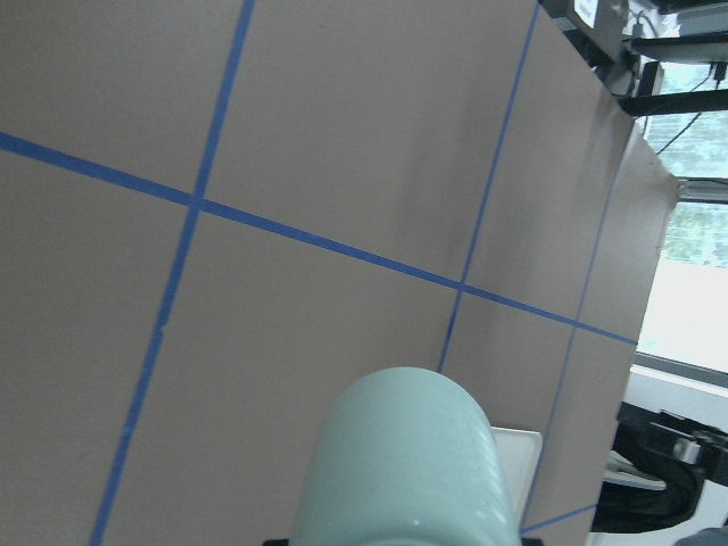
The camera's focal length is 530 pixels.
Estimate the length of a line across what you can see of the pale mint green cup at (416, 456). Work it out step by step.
Actual span: about 5.4 cm
Edges: (313, 456), (497, 456)
Span in the image = 497 - 313 = 184 px
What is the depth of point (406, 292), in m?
0.624
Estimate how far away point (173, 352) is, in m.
0.427
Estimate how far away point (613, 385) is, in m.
1.203
